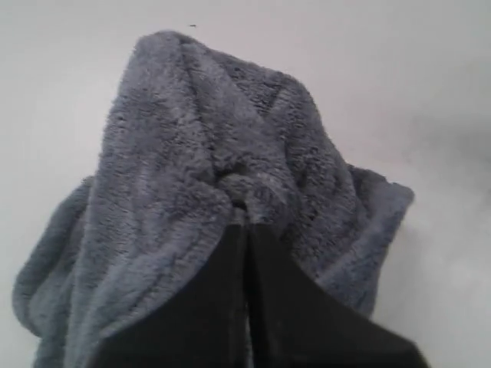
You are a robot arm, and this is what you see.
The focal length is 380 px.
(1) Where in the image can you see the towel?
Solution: [207, 153]
